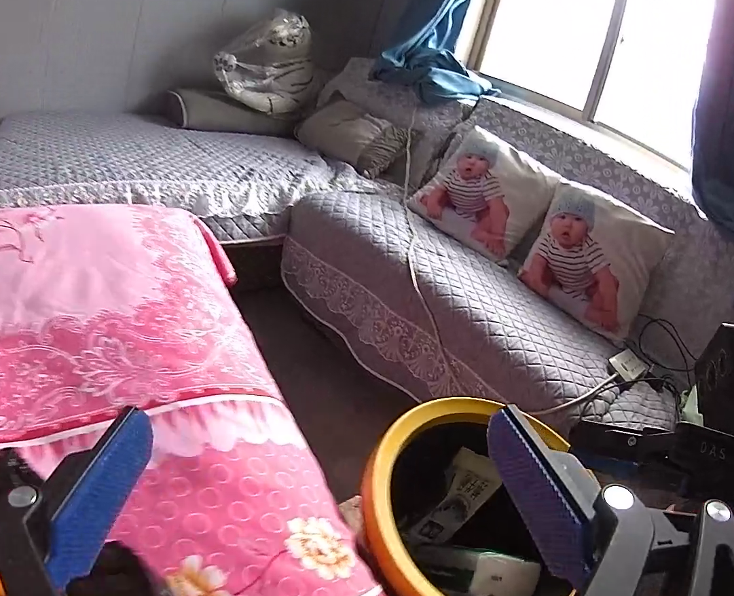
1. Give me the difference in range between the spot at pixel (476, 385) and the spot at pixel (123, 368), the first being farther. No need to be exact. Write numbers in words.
fifty-four centimetres
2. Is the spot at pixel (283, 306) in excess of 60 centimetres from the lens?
yes
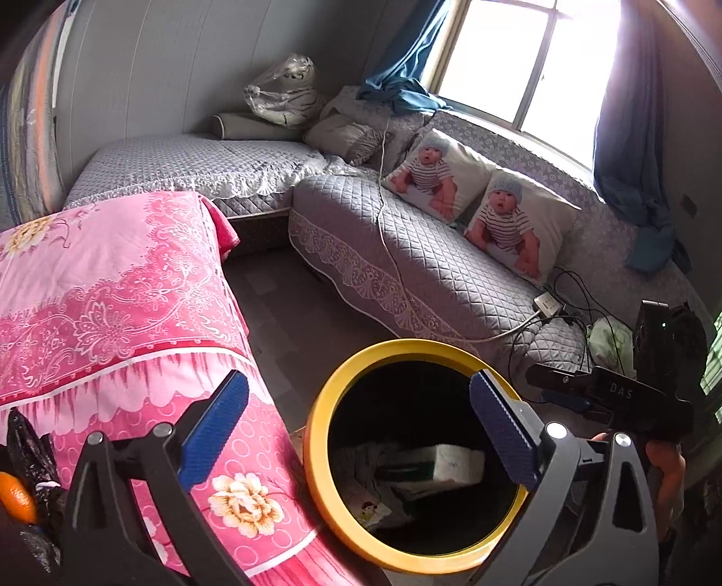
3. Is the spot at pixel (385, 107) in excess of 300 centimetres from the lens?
no
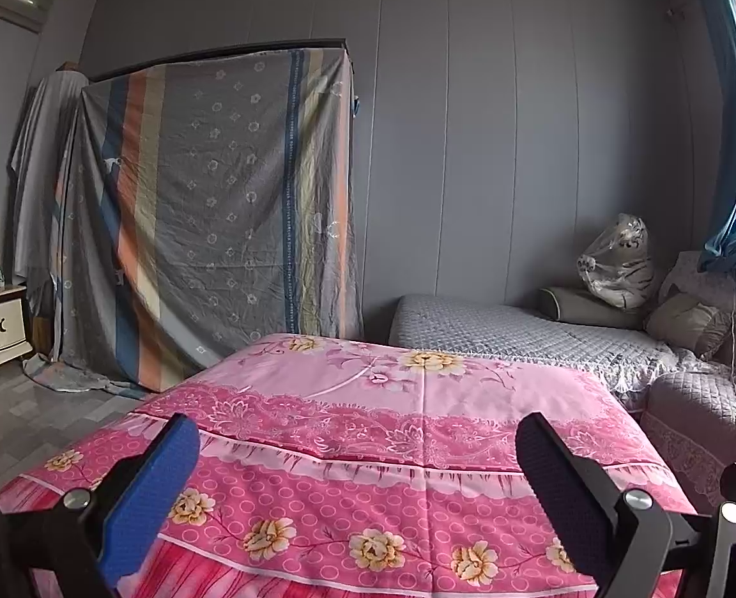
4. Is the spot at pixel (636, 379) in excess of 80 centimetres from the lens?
yes
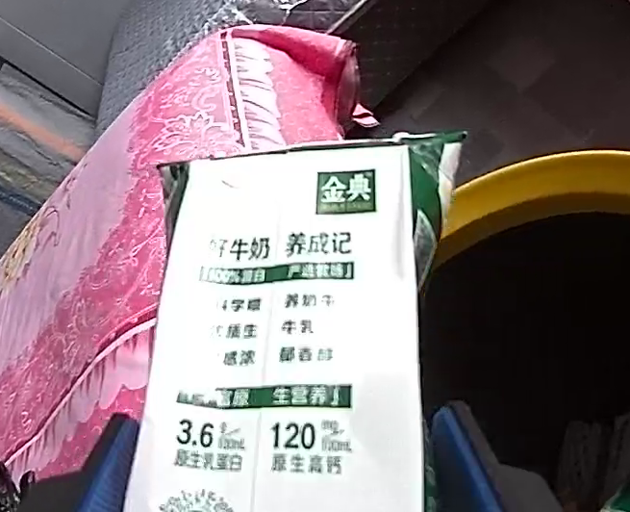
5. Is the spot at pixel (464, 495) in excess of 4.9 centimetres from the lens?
yes
